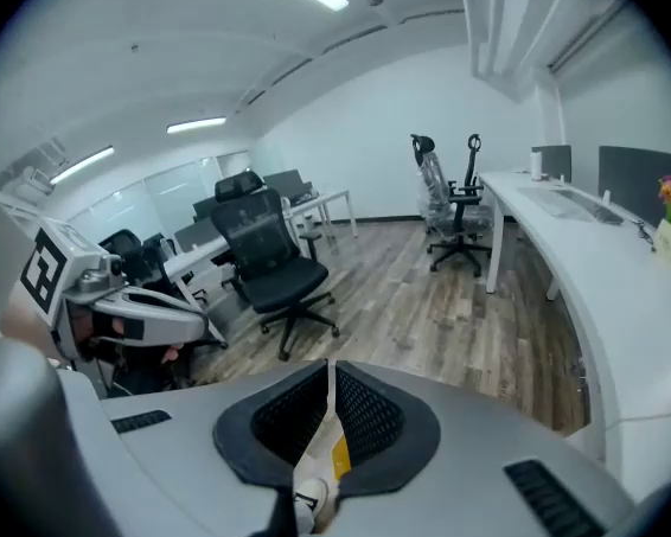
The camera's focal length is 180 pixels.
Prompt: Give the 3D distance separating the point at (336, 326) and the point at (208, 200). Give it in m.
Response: The distance is about 1.86 m.

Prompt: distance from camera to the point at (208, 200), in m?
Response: Looks like 1.65 m.

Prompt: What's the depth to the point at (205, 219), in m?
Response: 1.54 m, roughly.

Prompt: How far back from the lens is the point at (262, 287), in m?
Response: About 1.08 m from the camera.

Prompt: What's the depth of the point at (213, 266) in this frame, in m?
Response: Approximately 3.58 m.

